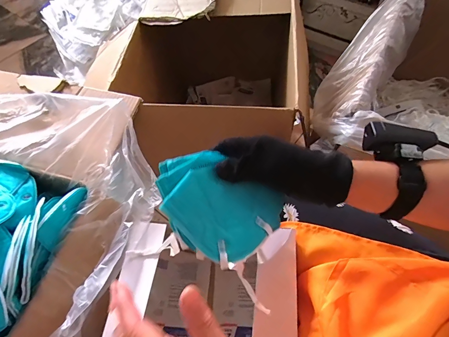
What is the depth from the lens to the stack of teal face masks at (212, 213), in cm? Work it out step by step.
Opposite edges: (159, 164), (266, 236)
Actual size across the line of sight ≈ 13.7 cm
Size in pixels = √((266 − 159)² + (236 − 164)²) = 129 px
Focal length ≈ 280 px
Distance = focal length × actual size ÷ size in pixels = 280 × 13.7 ÷ 129 = 29.7 cm
